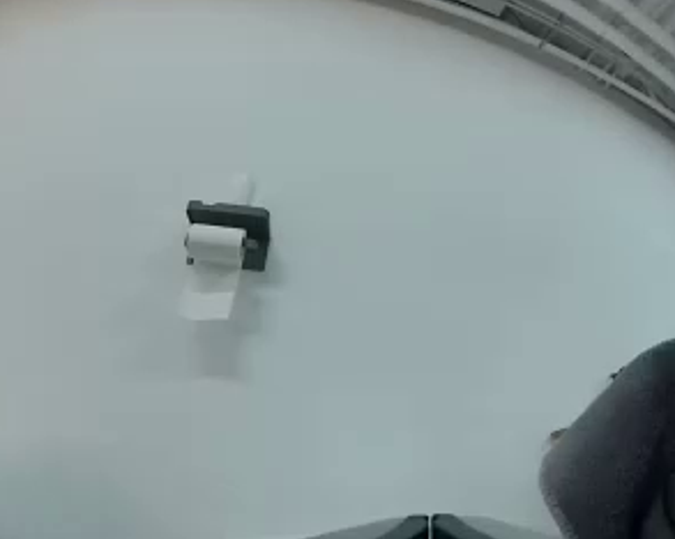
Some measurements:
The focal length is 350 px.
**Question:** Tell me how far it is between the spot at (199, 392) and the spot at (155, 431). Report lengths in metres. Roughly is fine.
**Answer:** 0.11 m

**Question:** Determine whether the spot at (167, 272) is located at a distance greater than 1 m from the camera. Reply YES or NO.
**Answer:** NO

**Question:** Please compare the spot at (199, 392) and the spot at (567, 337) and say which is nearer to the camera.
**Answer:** The spot at (199, 392)

